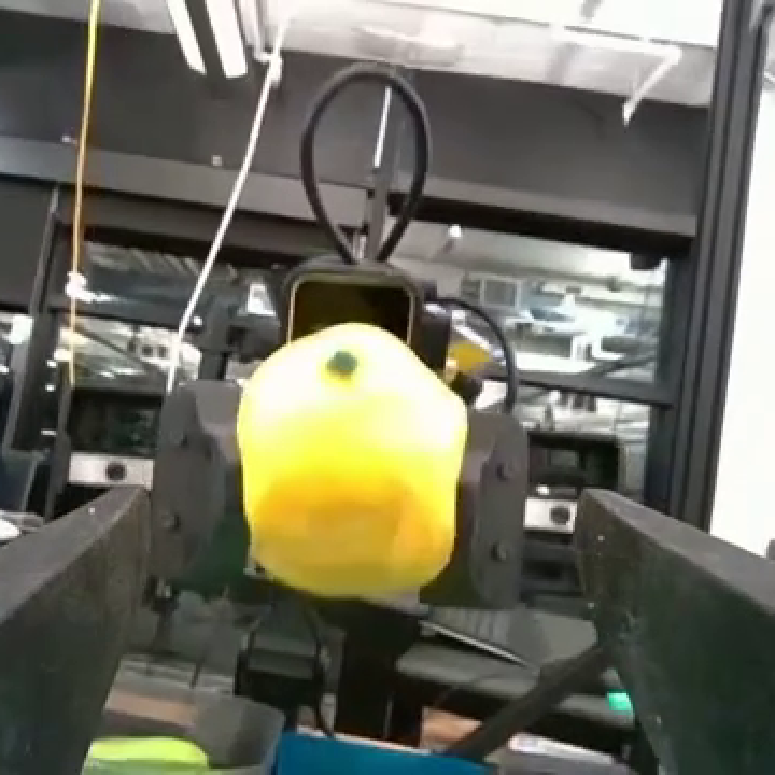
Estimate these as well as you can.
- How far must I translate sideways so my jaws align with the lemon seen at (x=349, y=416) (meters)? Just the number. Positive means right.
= -0.002
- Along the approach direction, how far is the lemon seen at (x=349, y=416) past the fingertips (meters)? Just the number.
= 0.022
